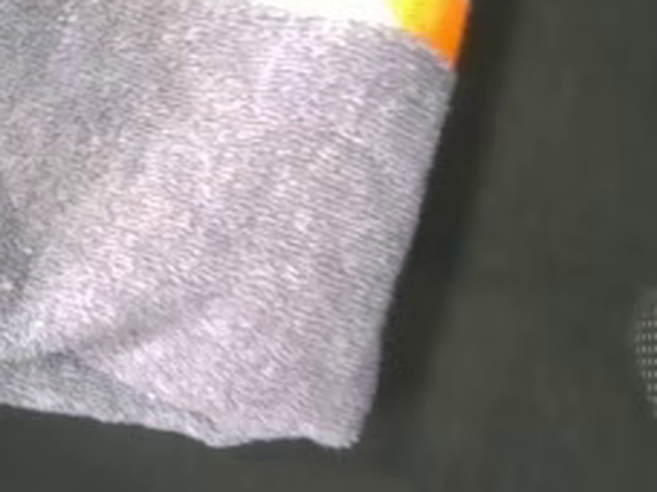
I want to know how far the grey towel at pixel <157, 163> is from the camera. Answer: About 24.5 cm.
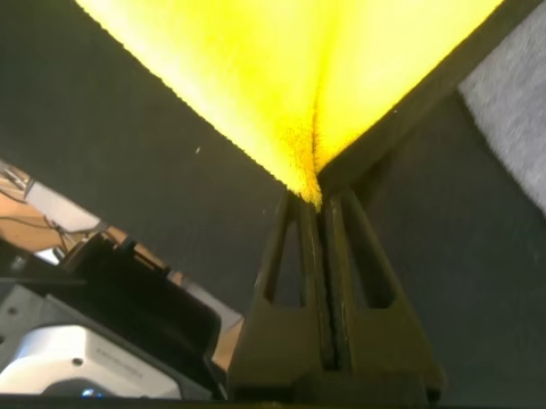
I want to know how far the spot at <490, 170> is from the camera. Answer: About 19.4 cm.
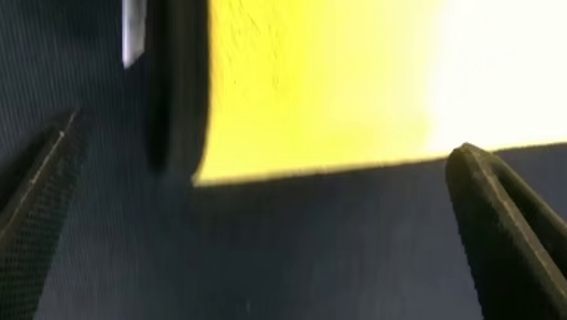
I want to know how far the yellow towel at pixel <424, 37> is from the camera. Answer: About 15.1 cm.
